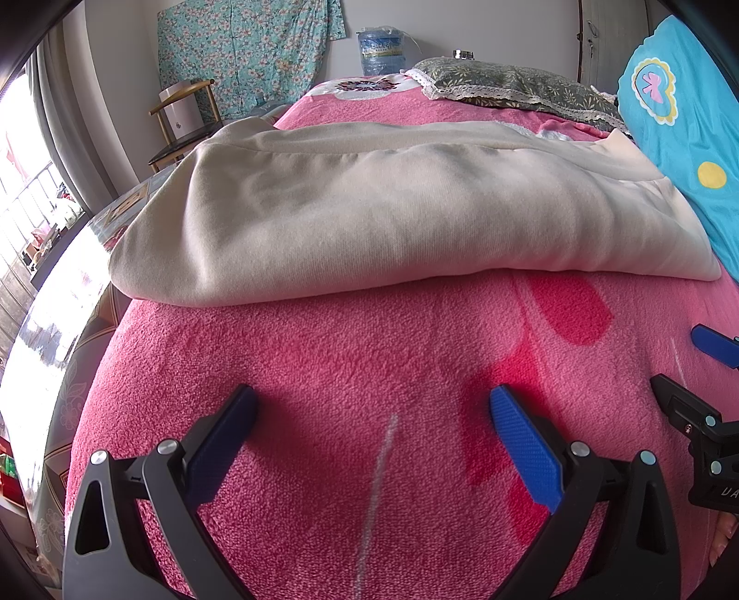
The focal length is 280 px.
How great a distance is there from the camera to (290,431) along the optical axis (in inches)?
3.94

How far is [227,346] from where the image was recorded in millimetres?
124

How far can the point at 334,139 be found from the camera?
179mm

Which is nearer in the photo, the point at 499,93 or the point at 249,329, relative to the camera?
the point at 249,329

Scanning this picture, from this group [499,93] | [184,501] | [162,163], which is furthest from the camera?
[162,163]

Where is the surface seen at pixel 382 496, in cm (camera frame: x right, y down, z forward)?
(0.5, 6.4, 8.3)

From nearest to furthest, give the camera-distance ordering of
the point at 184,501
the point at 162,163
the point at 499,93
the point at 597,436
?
the point at 184,501 → the point at 597,436 → the point at 499,93 → the point at 162,163

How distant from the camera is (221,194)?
0.14 meters

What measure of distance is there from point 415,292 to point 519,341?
0.180 feet

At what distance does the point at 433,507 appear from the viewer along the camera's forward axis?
0.261ft

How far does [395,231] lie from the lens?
0.11 m

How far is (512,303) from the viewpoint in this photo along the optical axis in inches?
4.95

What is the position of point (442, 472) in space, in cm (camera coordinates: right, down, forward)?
(2.6, 5.8, 8.7)

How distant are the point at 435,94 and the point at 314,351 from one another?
444 millimetres

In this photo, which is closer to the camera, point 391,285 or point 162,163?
point 391,285

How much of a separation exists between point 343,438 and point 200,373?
0.241ft

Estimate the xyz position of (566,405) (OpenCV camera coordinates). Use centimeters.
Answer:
(8.1, 3.9, 9.1)

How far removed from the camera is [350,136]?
180mm

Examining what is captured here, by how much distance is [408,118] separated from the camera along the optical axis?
1.004 feet

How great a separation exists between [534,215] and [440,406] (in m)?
0.09

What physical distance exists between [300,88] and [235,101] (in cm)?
48.3

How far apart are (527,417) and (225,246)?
144 mm

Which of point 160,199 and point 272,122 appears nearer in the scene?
point 160,199
